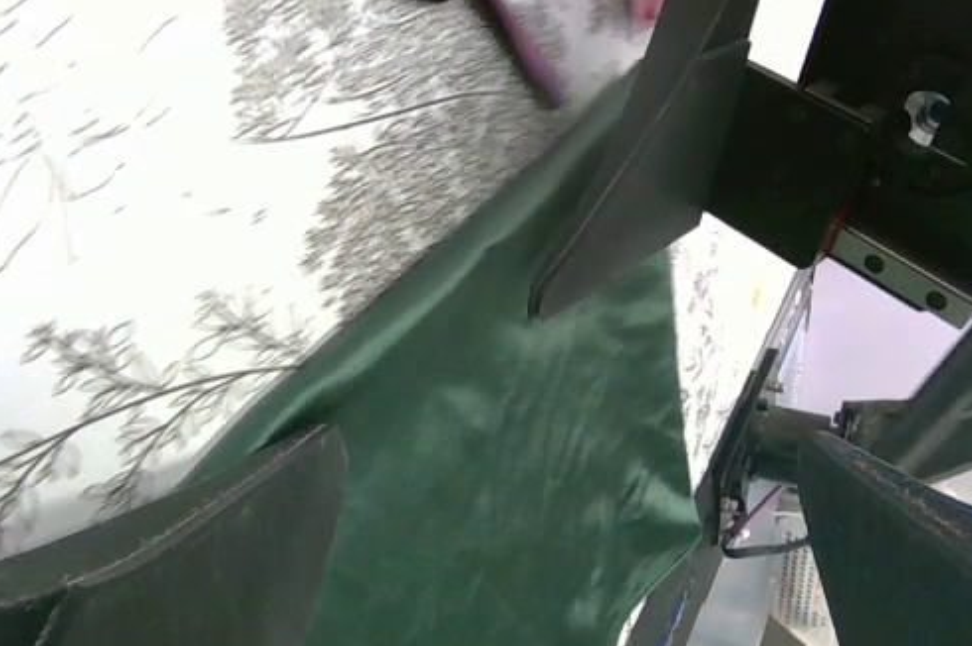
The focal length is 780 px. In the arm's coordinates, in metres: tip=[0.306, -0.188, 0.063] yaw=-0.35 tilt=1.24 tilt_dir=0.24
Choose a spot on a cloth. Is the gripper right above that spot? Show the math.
Cloth: at (518, 508)
Going straight down, the gripper lands at: (371, 408)
Offset right in the picture ≈ 0.067 m
Offset up in the picture ≈ -0.059 m
Picture right, in the arm's axes = (cos(yaw), sin(yaw)) = (cos(-0.35), sin(-0.35)) = (0.939, -0.343)
Picture up, in the arm's axes = (-sin(yaw), cos(yaw)) = (0.343, 0.939)
Move = offset right · picture right + offset up · picture up = 0.067 · (0.939, -0.343) + (-0.059) · (0.343, 0.939) = (0.043, -0.078) m
Target = tip + move = (0.306, -0.188) + (0.043, -0.078) = (0.349, -0.266) m
Distance to move = √(0.043² + (-0.078)²) = 0.089 m
Lined up (within 0.02 m)? 0.089 ≥ 0.02, so no
